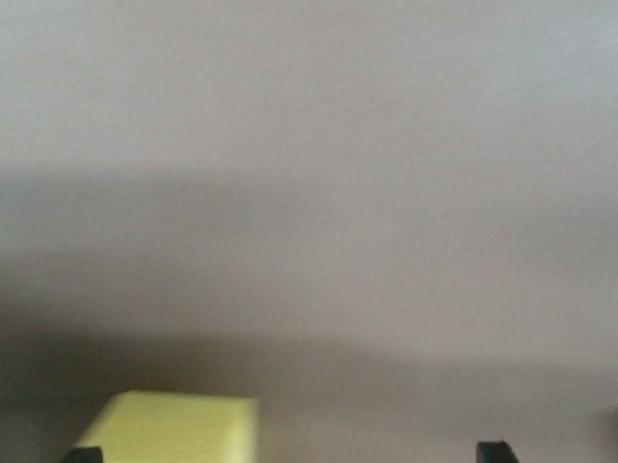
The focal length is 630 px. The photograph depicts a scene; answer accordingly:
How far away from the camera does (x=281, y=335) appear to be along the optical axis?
0.281m

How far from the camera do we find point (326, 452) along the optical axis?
0.292 m

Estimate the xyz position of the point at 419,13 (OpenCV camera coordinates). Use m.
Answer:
(0.045, -0.089, 0.254)

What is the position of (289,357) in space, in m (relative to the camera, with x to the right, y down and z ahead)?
(-0.008, 0.056, 0.283)

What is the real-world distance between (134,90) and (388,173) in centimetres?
11.2

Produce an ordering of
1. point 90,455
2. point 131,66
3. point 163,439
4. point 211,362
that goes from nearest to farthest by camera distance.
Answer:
point 90,455 → point 163,439 → point 131,66 → point 211,362

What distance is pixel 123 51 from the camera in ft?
0.863

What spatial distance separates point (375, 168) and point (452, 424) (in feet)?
0.401

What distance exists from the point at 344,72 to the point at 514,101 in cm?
7.2

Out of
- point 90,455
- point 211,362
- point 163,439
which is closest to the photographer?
point 90,455

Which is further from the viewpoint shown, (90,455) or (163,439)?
(163,439)

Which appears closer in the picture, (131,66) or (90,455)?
(90,455)

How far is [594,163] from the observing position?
0.857 feet

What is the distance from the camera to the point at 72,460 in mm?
141

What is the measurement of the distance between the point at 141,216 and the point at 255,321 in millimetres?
67

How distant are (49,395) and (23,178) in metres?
0.099

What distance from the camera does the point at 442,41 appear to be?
10.07 inches

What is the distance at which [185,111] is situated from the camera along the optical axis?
0.265 m

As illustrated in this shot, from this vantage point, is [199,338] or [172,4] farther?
[199,338]

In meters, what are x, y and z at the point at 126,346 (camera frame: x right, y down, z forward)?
(-0.081, 0.051, 0.284)

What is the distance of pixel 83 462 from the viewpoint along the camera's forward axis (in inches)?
5.54

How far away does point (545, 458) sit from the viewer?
0.943ft
